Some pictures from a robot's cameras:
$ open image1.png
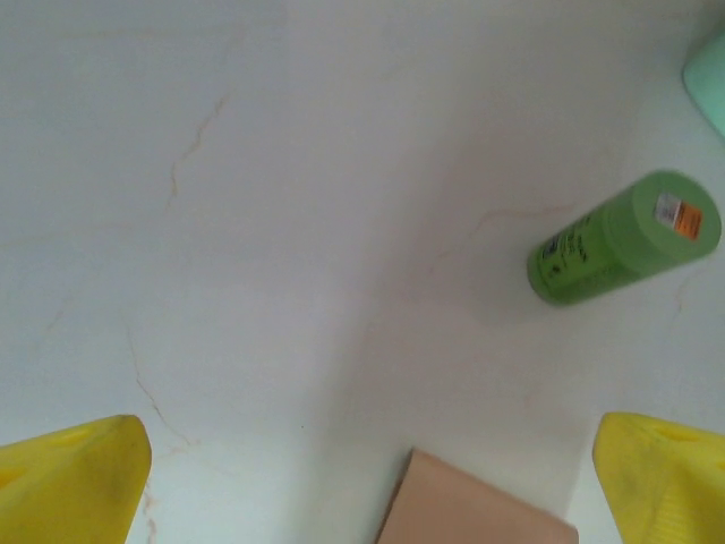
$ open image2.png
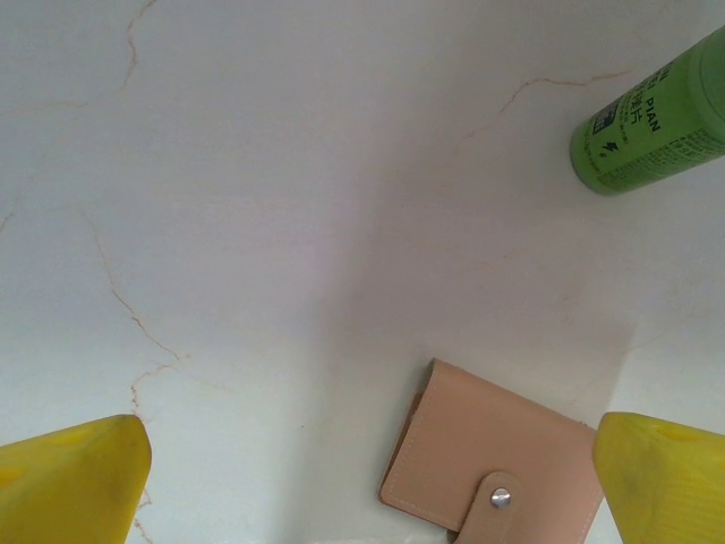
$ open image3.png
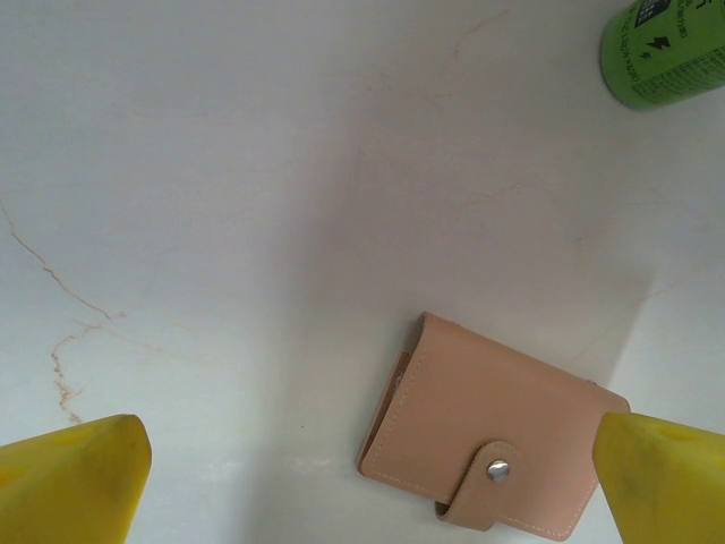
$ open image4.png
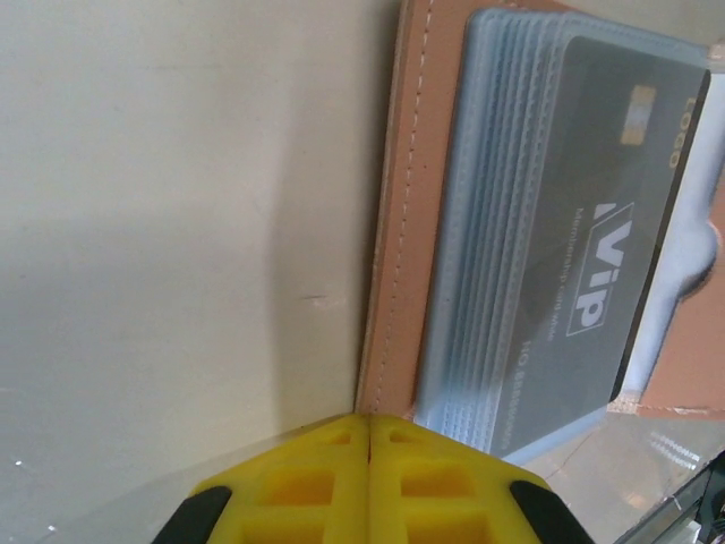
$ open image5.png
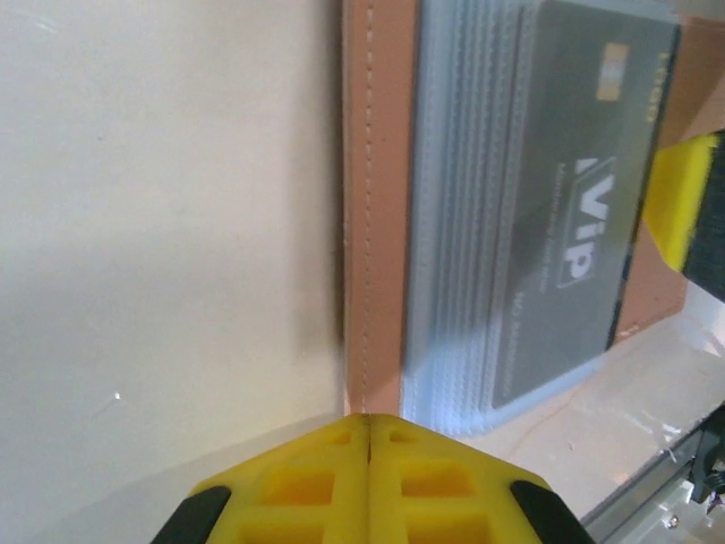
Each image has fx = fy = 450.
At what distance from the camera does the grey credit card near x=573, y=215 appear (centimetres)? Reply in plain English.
I'd estimate 10.8 centimetres.
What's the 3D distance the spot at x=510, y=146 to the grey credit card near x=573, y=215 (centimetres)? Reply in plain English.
About 3.1 centimetres, straight-line.
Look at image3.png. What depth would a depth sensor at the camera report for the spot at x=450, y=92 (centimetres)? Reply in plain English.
It's roughly 19.4 centimetres from the lens.
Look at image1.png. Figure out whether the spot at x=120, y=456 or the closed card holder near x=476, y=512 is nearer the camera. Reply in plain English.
The spot at x=120, y=456 sits closer.
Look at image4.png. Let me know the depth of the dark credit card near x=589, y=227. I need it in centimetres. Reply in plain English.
9.1 centimetres.
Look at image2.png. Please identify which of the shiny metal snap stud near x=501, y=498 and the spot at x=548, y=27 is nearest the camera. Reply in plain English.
The nearer one is the shiny metal snap stud near x=501, y=498.
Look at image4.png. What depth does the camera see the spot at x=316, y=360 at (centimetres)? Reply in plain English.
8.3 centimetres from the camera.
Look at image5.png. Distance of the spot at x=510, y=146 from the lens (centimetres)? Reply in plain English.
Depth: 8.8 centimetres.
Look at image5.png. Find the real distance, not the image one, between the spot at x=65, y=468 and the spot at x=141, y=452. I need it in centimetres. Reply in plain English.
Straight line: 1.1 centimetres.
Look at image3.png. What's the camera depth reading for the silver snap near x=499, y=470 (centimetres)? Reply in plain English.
I'd estimate 18.3 centimetres.
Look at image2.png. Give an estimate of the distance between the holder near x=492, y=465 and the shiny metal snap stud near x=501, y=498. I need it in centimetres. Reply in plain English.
I'd say 1.5 centimetres.
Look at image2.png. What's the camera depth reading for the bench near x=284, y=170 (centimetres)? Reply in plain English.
The depth is 23.6 centimetres.
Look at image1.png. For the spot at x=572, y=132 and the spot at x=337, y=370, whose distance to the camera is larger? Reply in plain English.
I think the spot at x=572, y=132.
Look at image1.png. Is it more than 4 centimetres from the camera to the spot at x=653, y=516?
Yep.
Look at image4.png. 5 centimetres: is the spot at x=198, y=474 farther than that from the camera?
Yep.
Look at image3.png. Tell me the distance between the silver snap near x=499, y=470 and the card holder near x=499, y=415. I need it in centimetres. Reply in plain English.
Looks like 2.3 centimetres.
